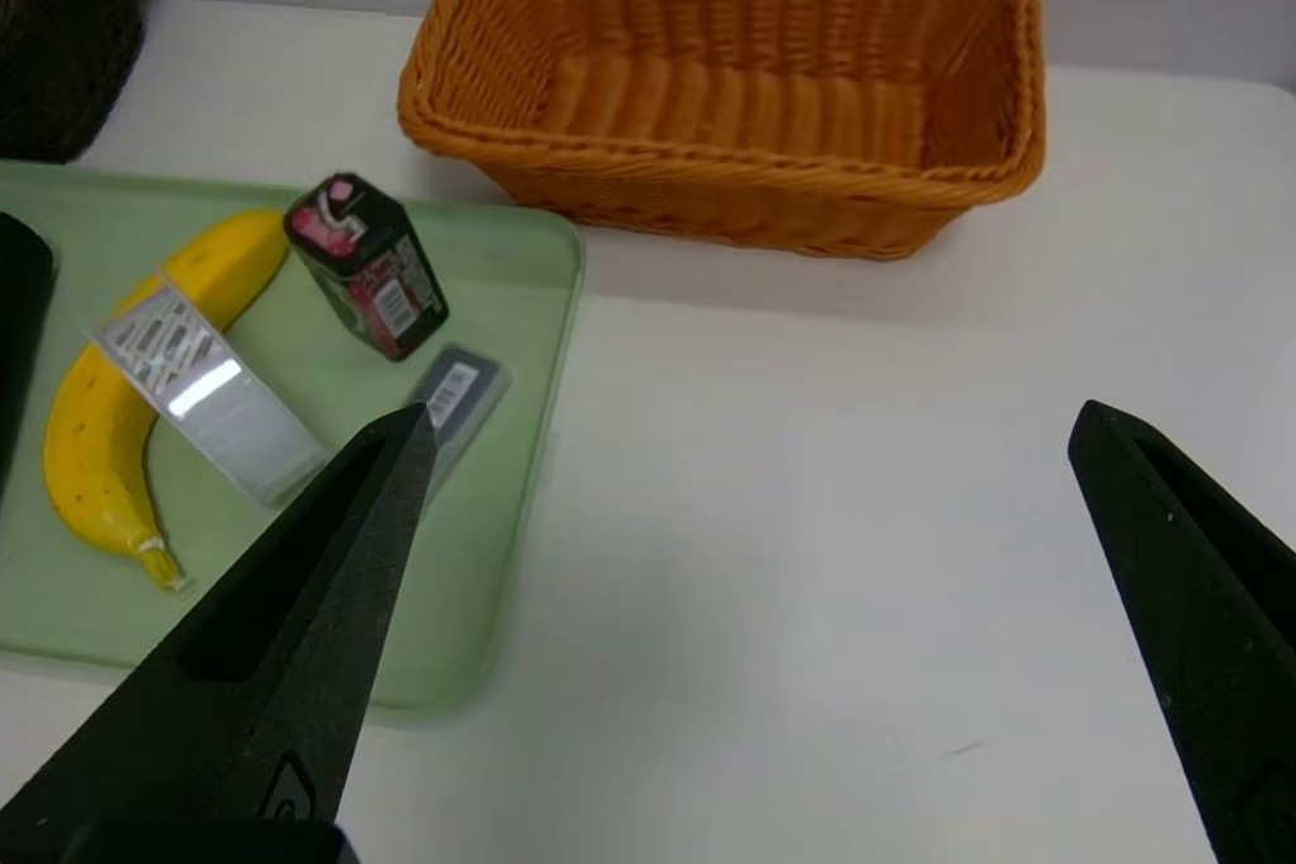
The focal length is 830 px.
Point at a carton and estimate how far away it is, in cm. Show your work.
Location: (367, 260)
Endpoints: (320, 184), (423, 342)
Span in the image = sqrt((423 - 320)^2 + (342 - 184)^2) = 189 px
Physical span ≈ 8.4 cm
Distance from the camera = focal length * physical span / span in the image = 830 * 8.4 / 189 = 36.9 cm
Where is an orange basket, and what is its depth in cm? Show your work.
Location: (724, 190)
Endpoints: (402, 130), (1046, 130)
Span in the image = 1046 - 402 = 644 px
Physical span ≈ 28.7 cm
Distance from the camera = focal length * physical span / span in the image = 830 * 28.7 / 644 = 37.0 cm
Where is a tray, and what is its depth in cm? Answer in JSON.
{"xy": [492, 537], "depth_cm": 37.6}
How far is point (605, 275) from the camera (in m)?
0.44
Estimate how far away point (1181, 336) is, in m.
0.42
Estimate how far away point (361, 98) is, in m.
0.50
